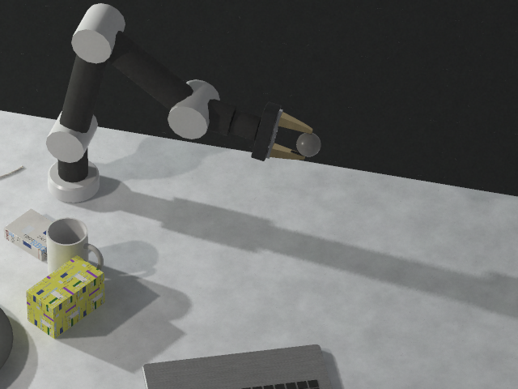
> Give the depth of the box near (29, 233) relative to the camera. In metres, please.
3.89
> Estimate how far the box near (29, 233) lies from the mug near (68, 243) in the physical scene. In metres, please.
0.08
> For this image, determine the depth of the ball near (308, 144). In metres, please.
3.78
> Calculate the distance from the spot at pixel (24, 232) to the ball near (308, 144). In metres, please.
0.54
